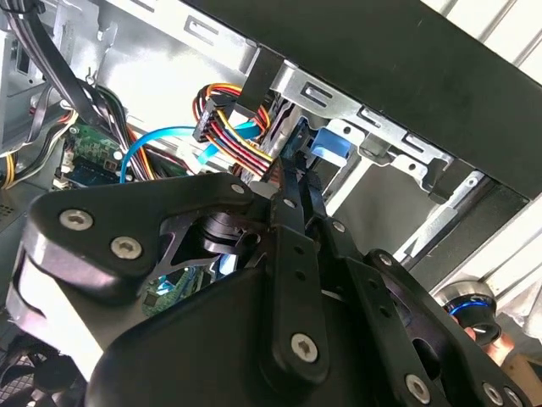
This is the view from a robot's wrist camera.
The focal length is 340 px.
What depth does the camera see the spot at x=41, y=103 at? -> Estimated at 8.4 inches.
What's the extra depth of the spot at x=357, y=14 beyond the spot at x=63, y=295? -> 1.8 inches farther.
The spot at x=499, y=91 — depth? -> About 4.7 inches.
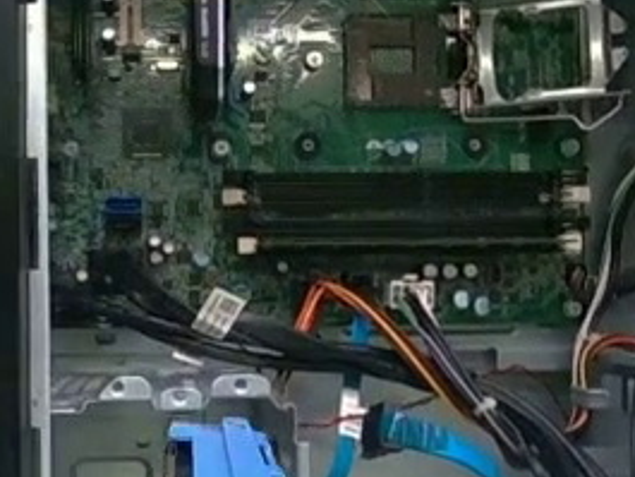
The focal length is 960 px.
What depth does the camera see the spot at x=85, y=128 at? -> Estimated at 16.3 inches.
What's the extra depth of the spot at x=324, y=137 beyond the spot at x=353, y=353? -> 2.3 inches farther.
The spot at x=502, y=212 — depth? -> About 17.0 inches.
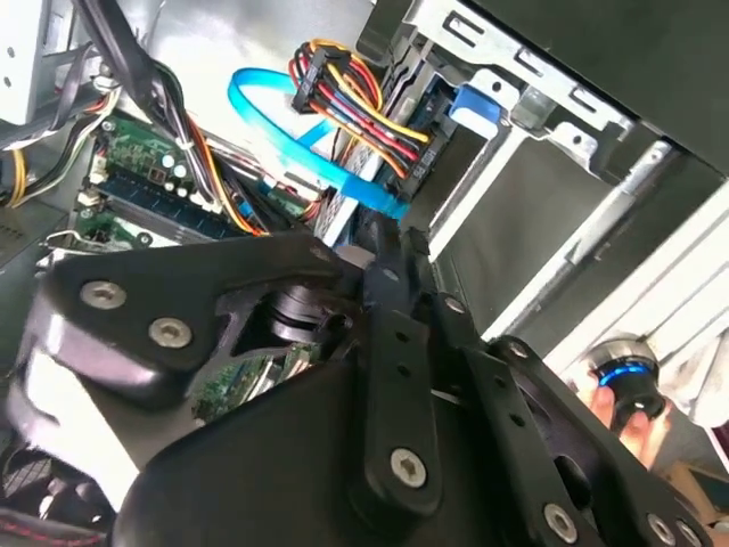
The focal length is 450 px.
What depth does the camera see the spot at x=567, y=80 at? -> Estimated at 5.4 inches.
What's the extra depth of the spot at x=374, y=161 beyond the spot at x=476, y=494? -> 4.0 inches farther.
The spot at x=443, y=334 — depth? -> About 4.4 inches.
